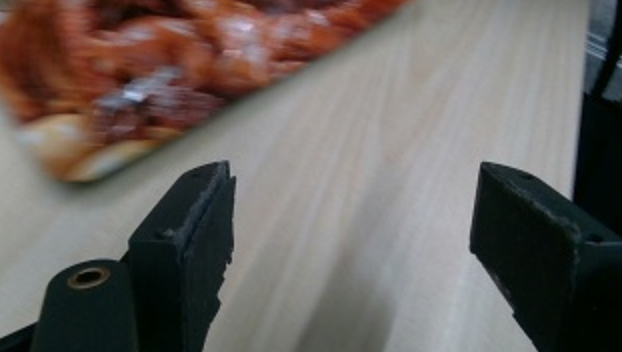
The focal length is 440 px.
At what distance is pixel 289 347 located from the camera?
0.121 m

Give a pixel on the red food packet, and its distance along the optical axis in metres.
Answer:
[183,37], 0.150 metres

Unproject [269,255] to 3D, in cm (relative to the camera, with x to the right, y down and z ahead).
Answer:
(-1.3, 2.4, 13.2)

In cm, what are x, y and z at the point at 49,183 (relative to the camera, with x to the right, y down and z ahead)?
(-7.8, 0.2, 12.9)

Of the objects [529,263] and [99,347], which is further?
[529,263]

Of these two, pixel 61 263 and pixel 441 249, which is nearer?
pixel 61 263

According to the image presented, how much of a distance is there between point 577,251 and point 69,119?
137mm

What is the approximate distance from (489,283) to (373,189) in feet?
0.157

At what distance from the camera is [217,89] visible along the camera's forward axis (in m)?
0.147

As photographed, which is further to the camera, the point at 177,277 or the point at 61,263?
the point at 61,263

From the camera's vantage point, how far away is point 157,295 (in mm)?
69

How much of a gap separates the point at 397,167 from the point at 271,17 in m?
0.073

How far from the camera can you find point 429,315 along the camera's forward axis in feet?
0.432

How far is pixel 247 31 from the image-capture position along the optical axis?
6.15 inches

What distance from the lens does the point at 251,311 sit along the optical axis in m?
0.123

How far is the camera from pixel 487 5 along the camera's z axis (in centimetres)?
20.5

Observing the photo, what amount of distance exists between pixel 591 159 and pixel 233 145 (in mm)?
231

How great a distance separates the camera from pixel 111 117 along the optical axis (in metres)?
0.135
